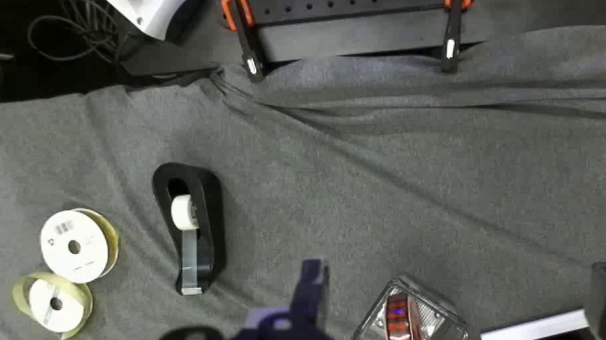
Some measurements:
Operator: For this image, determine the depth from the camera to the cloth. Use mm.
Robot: 590 mm
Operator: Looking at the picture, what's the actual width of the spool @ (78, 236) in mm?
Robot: 109 mm
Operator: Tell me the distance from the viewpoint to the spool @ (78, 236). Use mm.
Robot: 655 mm
